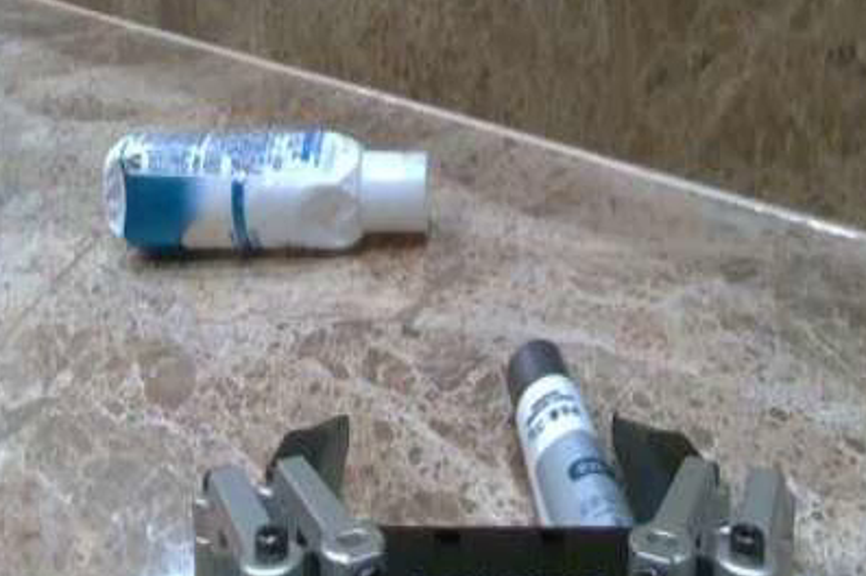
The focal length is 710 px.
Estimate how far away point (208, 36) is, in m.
0.481
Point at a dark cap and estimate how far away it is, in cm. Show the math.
Position in the image: (537, 365)
Opposite edges: (506, 384), (559, 350)
Apparent size = √((559 − 506)² + (384 − 350)²) = 63 px
Physical size ≈ 1.9 cm
Distance from the camera = focal length × physical size / apparent size = 710 × 1.9 / 63 = 21.4 cm
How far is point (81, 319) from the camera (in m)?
0.294
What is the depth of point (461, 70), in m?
0.377
